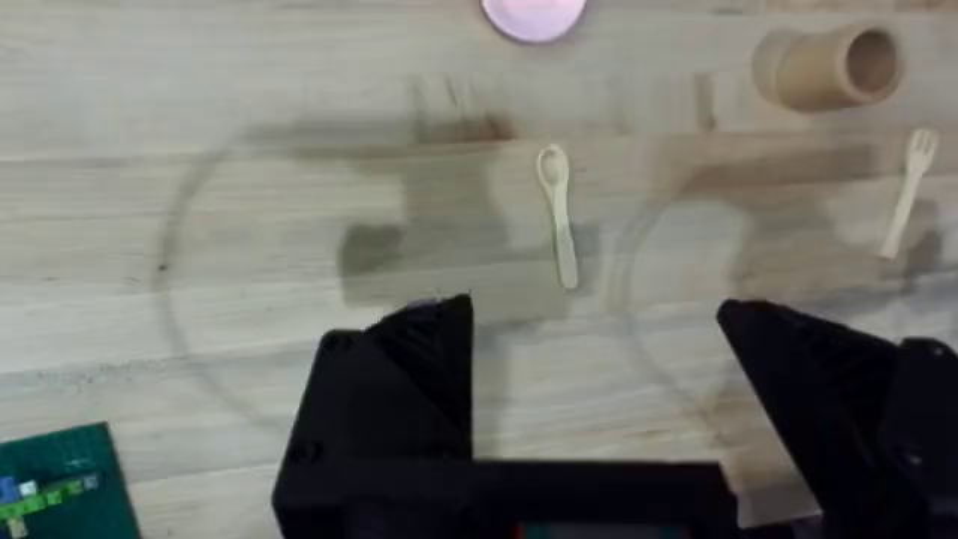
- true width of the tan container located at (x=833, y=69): 0.057 m.
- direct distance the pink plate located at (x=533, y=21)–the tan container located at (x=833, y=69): 0.215 m.
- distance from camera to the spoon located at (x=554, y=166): 0.411 m.
